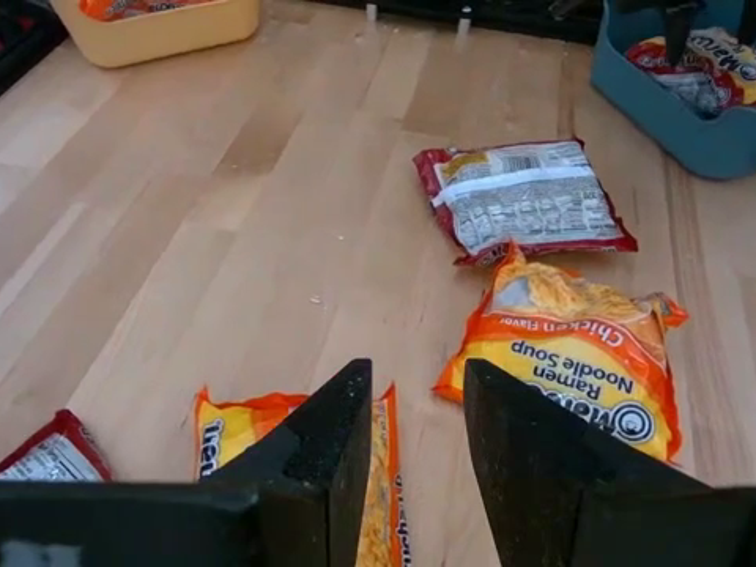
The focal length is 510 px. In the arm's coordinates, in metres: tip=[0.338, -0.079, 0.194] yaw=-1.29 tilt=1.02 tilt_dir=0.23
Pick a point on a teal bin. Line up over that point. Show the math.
Teal bin: at (726, 147)
Where the gripper would land: (363, 562)
Error right in the image ≈ 0.291 m
Error up in the image ≈ 0.291 m
Image right, in the arm's axes = (cos(yaw), sin(yaw)) = (cos(-1.29), sin(-1.29)) = (0.277, -0.961)
Image up, in the arm's axes = (-sin(yaw), cos(yaw)) = (0.961, 0.277)
Move = error right * image right + error up * image up = 0.291 * (0.277, -0.961) + 0.291 * (0.961, 0.277) = (0.360, -0.199) m
Goal = tip + move = (0.338, -0.079) + (0.360, -0.199) = (0.698, -0.278) m
Length of the move = sqrt(0.360^2 + (-0.199)^2) = 0.411 m
Lined up before the move (within 0.02 m)? 0.411 >= 0.02, so no
